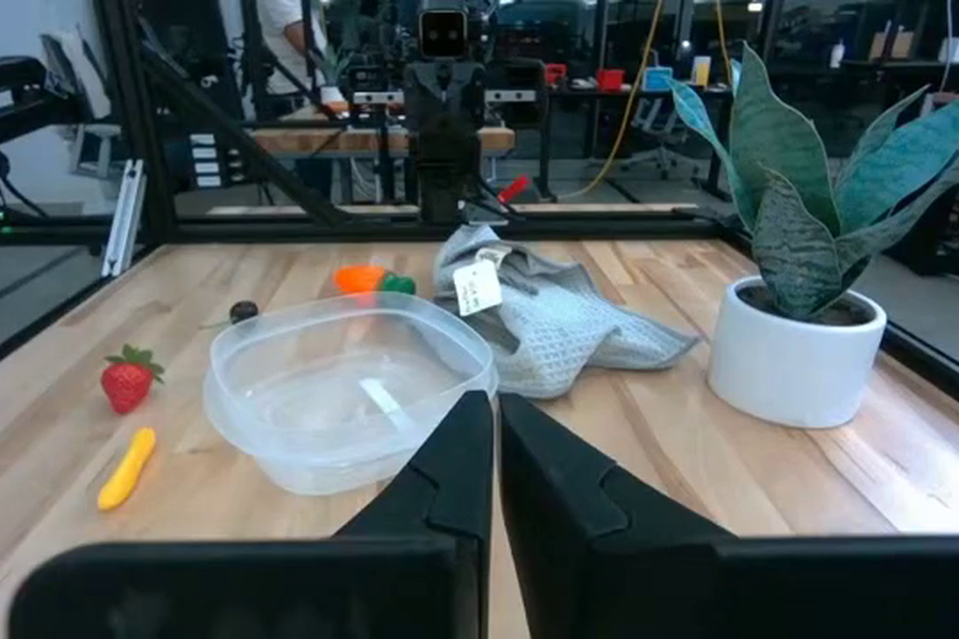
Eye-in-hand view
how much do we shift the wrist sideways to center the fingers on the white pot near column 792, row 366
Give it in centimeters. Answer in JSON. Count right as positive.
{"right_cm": 20.9}
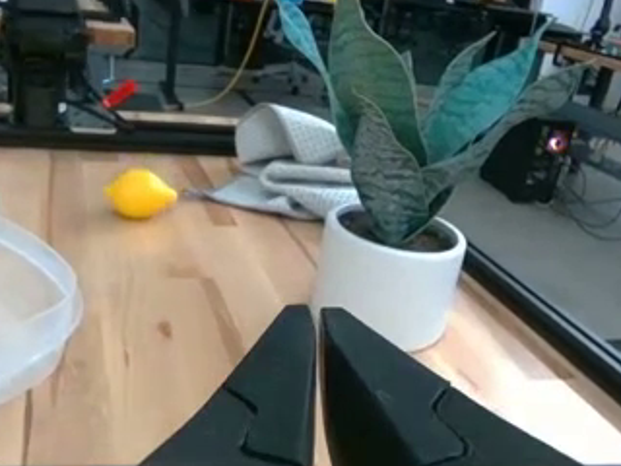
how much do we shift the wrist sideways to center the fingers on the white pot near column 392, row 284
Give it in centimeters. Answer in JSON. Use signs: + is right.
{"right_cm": 6.9}
